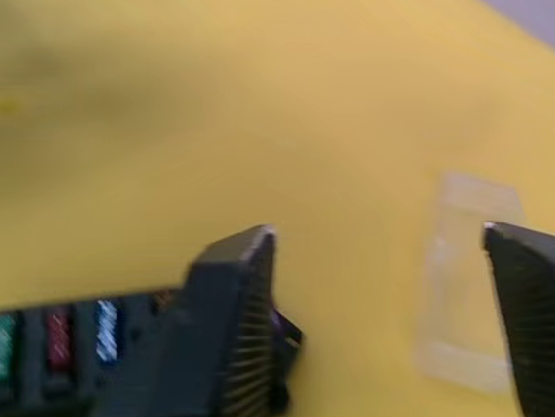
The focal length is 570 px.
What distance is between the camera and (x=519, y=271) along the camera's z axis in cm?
8.2

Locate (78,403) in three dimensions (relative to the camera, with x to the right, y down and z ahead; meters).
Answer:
(-0.056, 0.055, 0.168)

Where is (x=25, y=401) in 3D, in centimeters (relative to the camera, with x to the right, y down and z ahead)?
(-7.0, 5.4, 16.6)

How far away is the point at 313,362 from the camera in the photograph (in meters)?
0.212

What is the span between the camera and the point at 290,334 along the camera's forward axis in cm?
20.7

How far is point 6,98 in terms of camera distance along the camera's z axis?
280mm

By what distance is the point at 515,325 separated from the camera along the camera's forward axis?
85 mm

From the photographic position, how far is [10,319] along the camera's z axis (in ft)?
0.595

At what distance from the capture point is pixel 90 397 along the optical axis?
0.552 ft

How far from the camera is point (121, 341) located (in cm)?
18.1

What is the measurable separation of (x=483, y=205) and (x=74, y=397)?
195mm
